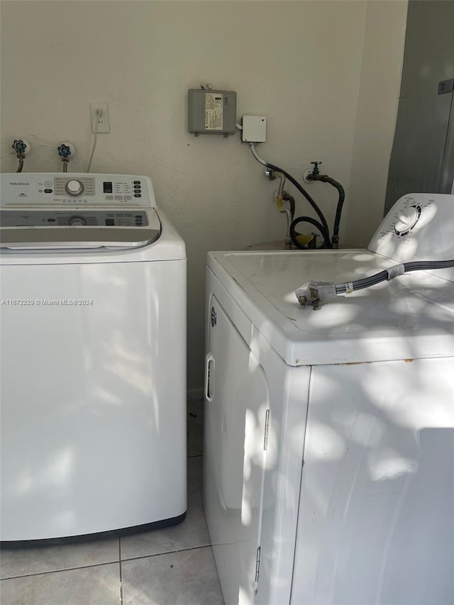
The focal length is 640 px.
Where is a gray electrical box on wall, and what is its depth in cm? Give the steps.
Pixel: (211, 112)
Edges: (188, 106), (235, 117)
Size in pixels = sqrt((235 - 188)^2 + (117 - 106)^2) = 48 px
Real size ≈ 17.0 cm
Depth = focal length * real size / size in pixels = 640 * 17.0 / 48 = 226.7 cm
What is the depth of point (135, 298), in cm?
168.0
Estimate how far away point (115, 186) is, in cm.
208.6
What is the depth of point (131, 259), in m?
1.649
